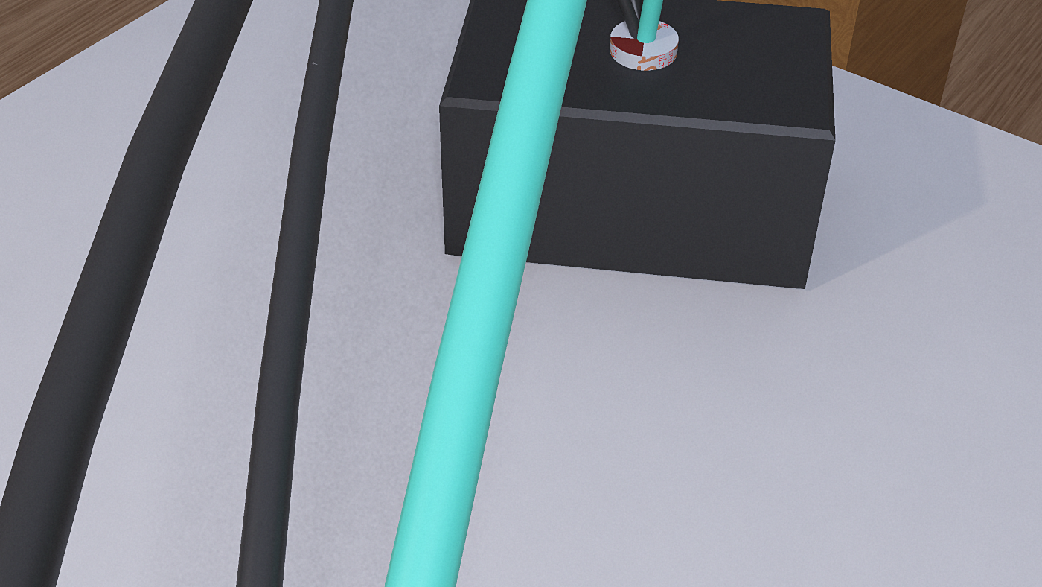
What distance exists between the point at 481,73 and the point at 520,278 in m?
0.303

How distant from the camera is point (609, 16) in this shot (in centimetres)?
44.5

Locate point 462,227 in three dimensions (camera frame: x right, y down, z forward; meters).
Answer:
(-0.019, -0.021, 0.445)

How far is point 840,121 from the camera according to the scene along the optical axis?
0.511m

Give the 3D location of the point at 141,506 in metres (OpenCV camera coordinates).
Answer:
(-0.104, 0.058, 0.383)

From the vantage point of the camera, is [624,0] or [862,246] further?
[862,246]

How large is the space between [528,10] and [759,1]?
827 millimetres

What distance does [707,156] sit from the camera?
0.413m

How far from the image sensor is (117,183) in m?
0.143

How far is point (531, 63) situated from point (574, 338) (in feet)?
0.983

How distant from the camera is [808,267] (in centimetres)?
43.8

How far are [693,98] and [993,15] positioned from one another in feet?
4.944

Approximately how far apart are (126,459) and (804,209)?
8.29 inches

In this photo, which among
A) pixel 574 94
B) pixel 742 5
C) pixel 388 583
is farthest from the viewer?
pixel 742 5

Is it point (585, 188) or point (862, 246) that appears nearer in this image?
point (585, 188)

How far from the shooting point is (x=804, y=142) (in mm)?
405

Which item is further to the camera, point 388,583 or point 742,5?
point 742,5

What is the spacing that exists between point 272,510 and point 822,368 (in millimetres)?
324

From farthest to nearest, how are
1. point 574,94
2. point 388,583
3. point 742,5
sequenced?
point 742,5 → point 574,94 → point 388,583

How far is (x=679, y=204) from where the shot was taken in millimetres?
427

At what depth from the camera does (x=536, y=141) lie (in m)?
0.130

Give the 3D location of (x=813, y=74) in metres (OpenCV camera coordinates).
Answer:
(0.088, -0.066, 0.423)

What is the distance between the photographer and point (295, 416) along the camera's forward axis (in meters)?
0.124
